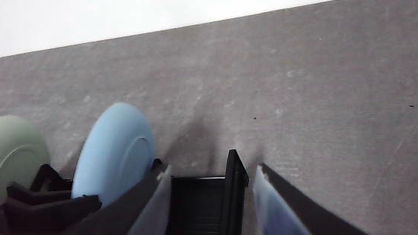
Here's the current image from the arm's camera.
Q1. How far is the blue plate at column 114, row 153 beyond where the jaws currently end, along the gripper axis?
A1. Roughly 19.2 centimetres.

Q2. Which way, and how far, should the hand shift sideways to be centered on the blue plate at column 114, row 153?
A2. 10.2 centimetres left.

